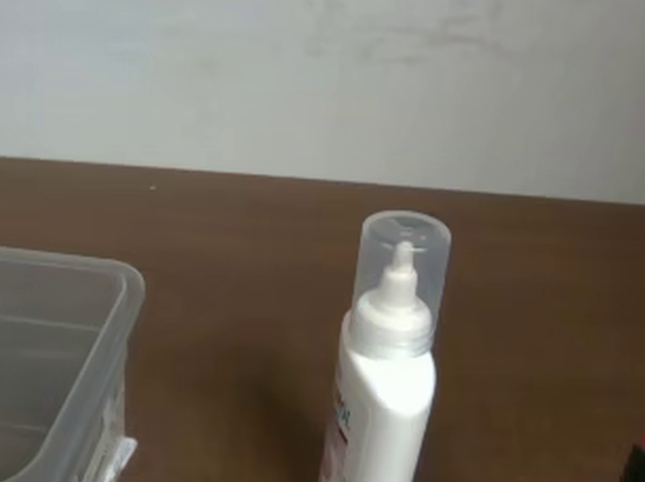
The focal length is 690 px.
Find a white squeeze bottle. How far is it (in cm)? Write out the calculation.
Position in the image: (384, 371)
Endpoints: (335, 383), (431, 397)
Size in pixels = sqrt((431 - 335)^2 + (397 - 383)^2) = 97 px
True size: about 3.4 cm
Distance from the camera = focal length * true size / size in pixels = 690 * 3.4 / 97 = 24.2 cm
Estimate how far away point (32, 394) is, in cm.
32.3
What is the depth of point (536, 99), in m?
0.578
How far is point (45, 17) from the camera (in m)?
0.583
